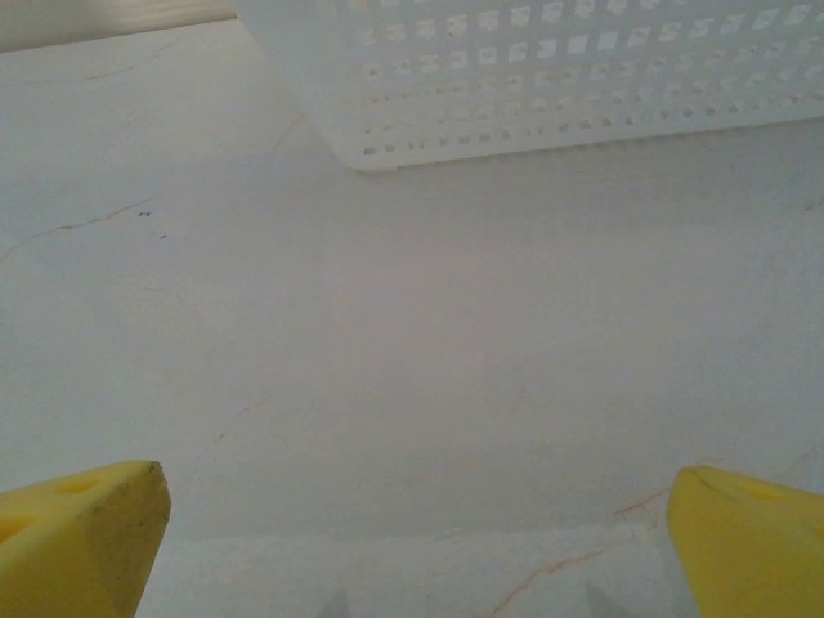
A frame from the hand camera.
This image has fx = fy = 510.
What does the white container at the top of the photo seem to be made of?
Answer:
White plastic
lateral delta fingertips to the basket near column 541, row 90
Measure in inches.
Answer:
1.9 right
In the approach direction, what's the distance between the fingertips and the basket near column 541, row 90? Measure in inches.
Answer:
5.7
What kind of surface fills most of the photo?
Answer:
It is a smooth, pale surface with thin reddish-brown veins, like marble.
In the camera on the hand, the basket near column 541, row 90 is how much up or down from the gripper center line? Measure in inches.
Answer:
2.4 up
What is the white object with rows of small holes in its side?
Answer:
A basket
